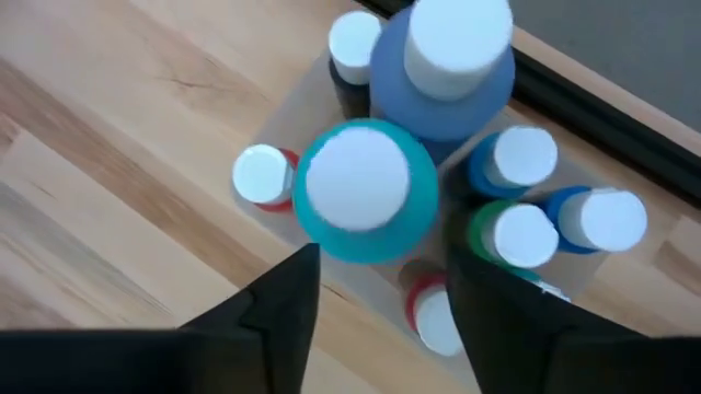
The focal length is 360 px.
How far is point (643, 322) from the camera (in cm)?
24.1
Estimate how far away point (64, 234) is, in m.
0.27
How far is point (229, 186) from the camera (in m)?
0.27
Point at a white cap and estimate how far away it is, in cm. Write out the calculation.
Location: (458, 36)
Edge pixels: (404, 50), (504, 50)
Size in pixels = 504 - 404 = 100 px
Real size ~ 2.6 cm
Depth = focal length * real size / size in pixels = 360 * 2.6 / 100 = 9.4 cm
